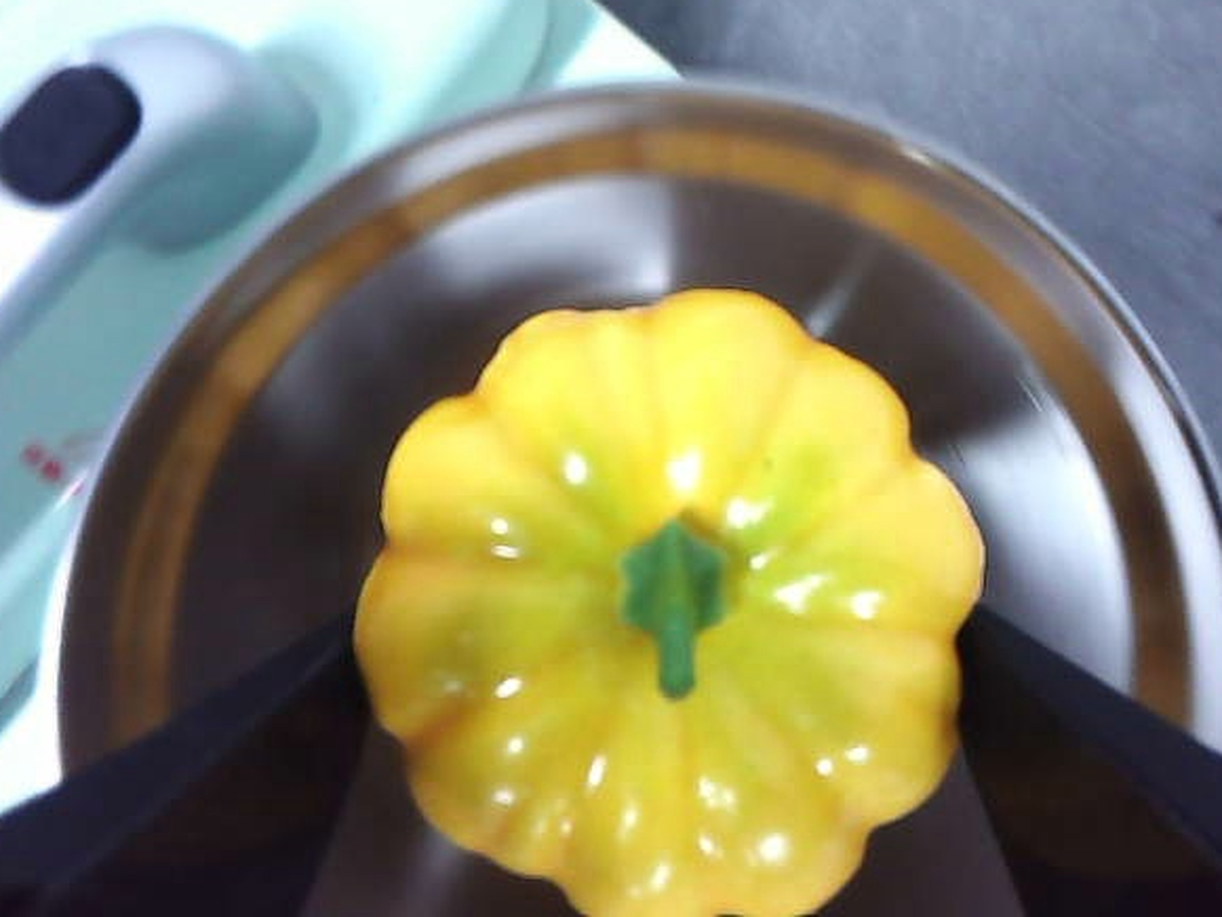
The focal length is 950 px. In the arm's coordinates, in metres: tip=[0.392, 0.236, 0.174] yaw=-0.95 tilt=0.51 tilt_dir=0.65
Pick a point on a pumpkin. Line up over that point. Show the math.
Pumpkin: at (664, 599)
Spot straight below the gripper: (667, 636)
Offset right in the picture ≈ 0.000 m
Offset up in the picture ≈ 0.006 m
Picture right, in the arm's axes = (cos(yaw), sin(yaw)) = (cos(-0.95), sin(-0.95)) = (0.582, -0.813)
Picture up, in the arm's axes = (-sin(yaw), cos(yaw)) = (0.813, 0.582)
Move = offset right · picture right + offset up · picture up = 0.000 · (0.582, -0.813) + 0.006 · (0.813, 0.582) = (0.005, 0.003) m
Target = tip + move = (0.392, 0.236) + (0.005, 0.003) = (0.397, 0.239) m
Distance to move = √(0.005² + 0.003²) = 0.006 m
Lined up already (within 0.02 m)? 0.006 < 0.02, so yes
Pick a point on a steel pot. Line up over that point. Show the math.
Steel pot: at (1149, 456)
Spot straight below the gripper: (667, 636)
Offset right in the picture ≈ 0.060 m
Offset up in the picture ≈ 0.024 m
Picture right, in the arm's axes = (cos(yaw), sin(yaw)) = (cos(-0.95), sin(-0.95)) = (0.582, -0.813)
Picture up, in the arm's axes = (-sin(yaw), cos(yaw)) = (0.813, 0.582)
Move = offset right · picture right + offset up · picture up = 0.060 · (0.582, -0.813) + 0.024 · (0.813, 0.582) = (0.054, -0.035) m
Target = tip + move = (0.392, 0.236) + (0.054, -0.035) = (0.446, 0.201) m
Distance to move = √(0.054² + (-0.035)²) = 0.064 m
Lined up already (within 0.02 m)? 0.064 ≥ 0.02, so no
